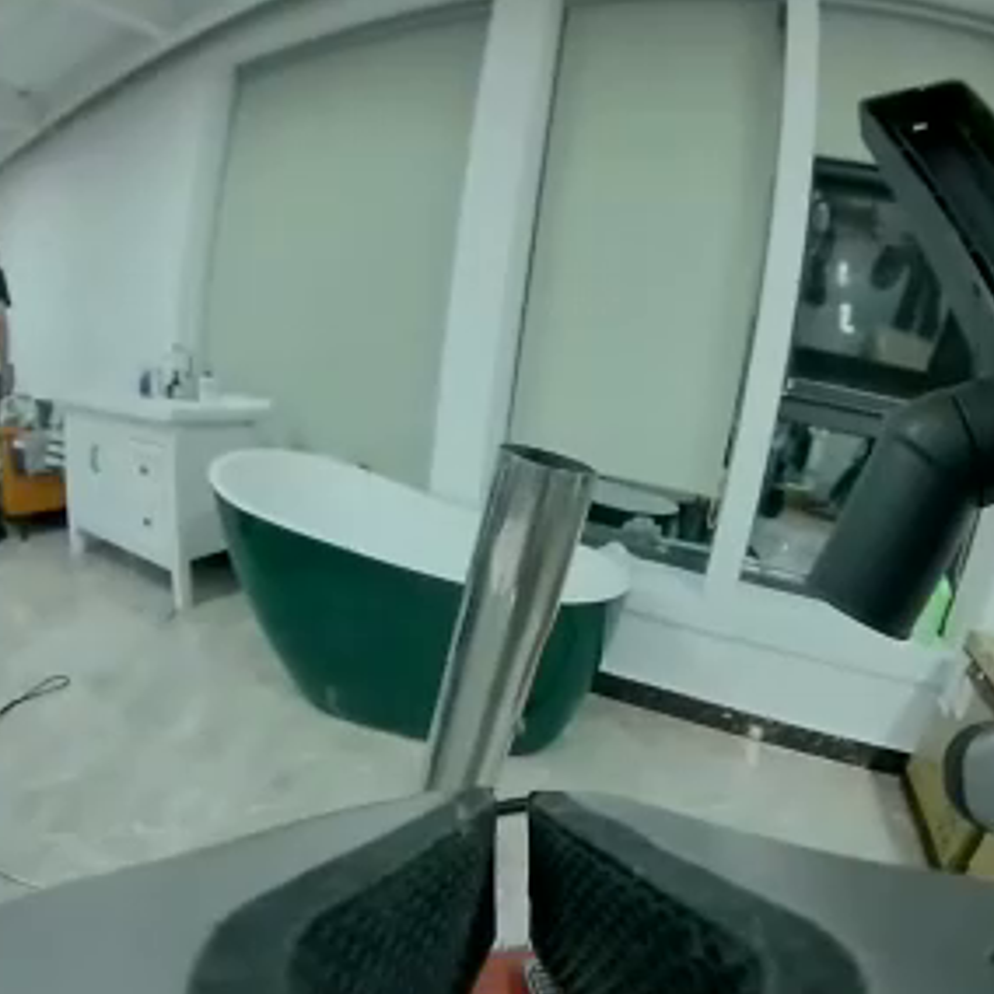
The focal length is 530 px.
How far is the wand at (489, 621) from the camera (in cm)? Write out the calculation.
True size: about 2.8 cm
Edges: (459, 613), (547, 636)
Size in the image = sqrt((547 - 459)^2 + (636 - 613)^2) = 91 px
Depth = focal length * true size / size in the image = 530 * 2.8 / 91 = 16.3 cm
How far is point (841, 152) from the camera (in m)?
1.31
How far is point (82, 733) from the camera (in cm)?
110.8
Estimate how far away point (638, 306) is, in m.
1.64
